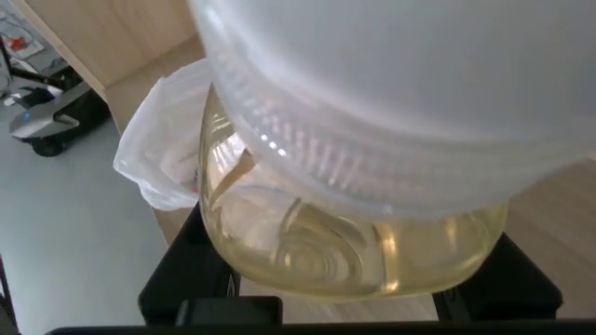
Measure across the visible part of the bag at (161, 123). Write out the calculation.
Physical span ≈ 17.2 cm
Edges: (152, 206), (167, 77)
Apparent span = √((167 - 152)² + (206 - 77)²) = 130 px
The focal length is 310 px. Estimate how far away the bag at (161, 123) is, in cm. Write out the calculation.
Distance = focal length × physical span / apparent span = 310 × 17.2 / 130 = 41.0 cm
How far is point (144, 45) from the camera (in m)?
0.685
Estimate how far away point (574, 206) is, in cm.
34.1
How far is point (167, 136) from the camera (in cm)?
45.5
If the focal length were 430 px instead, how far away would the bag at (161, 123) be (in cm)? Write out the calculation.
Distance = focal length × physical span / apparent span = 430 × 17.2 / 130 = 56.9 cm
